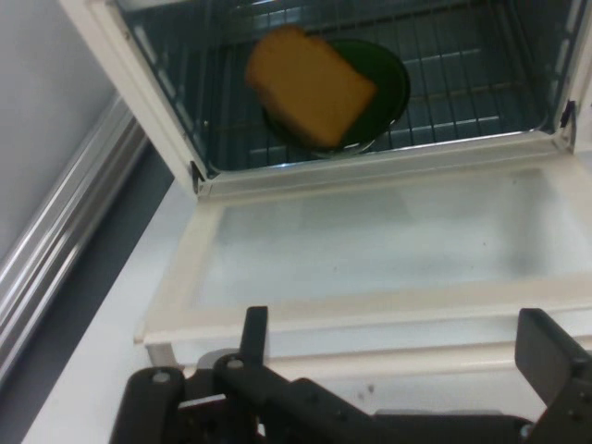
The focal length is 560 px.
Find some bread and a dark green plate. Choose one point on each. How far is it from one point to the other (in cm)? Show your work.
Bread: pixel (302, 82), depth ≈ 60.0 cm
Dark green plate: pixel (373, 60), depth ≈ 61.7 cm
Offset in the image plane ≈ 8.2 cm
Depth offset = 61.7 - 60.0 = 1.7 cm
Total distance = √(offset in the image plane² + depth offset²) = √(8.2² + 1.7²) = 8.4 cm
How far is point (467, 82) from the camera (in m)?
0.673
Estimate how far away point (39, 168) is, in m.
0.813
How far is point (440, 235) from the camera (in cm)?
60.5
